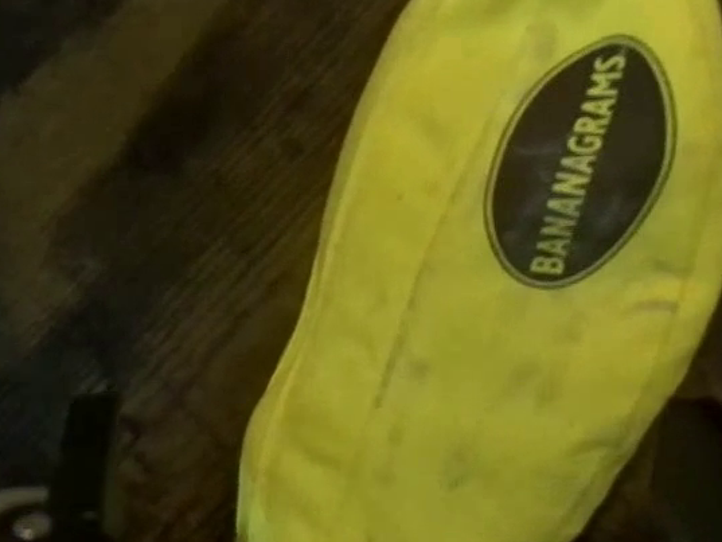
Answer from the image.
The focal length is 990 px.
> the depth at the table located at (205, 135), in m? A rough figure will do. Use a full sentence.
Looking through the camera, the table located at (205, 135) is about 0.24 metres away.
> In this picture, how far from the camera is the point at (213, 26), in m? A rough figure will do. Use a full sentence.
The range from the camera to the point at (213, 26) is 0.23 metres.
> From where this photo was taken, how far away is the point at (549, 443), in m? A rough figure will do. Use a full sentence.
The distance between the lens and the point at (549, 443) is 0.21 metres.
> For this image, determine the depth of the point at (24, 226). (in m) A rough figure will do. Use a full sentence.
Judging by eye, the point at (24, 226) is 0.24 metres from the camera.
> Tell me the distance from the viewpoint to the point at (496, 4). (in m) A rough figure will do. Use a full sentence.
Looking through the camera, the point at (496, 4) is about 0.22 metres away.
